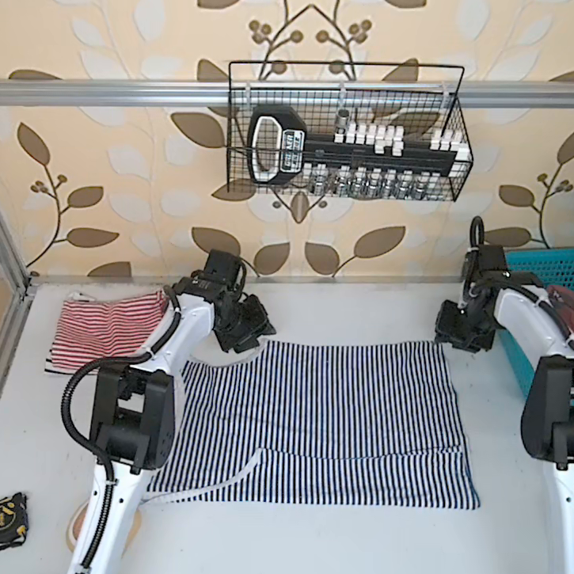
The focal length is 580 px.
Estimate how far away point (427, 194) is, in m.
0.903
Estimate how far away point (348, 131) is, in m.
0.831
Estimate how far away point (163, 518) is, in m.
0.916
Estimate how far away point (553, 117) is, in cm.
98.3
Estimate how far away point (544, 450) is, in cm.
68.8
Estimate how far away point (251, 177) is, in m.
0.892
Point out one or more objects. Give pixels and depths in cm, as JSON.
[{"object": "black handled tool in basket", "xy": [281, 150], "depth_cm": 85.7}, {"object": "black yellow tape measure", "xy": [6, 522], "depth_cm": 87.3}]
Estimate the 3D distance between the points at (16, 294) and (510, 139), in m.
1.026
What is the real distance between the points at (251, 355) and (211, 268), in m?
0.225
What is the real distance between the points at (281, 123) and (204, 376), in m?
0.464
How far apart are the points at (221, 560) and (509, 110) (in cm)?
87.1
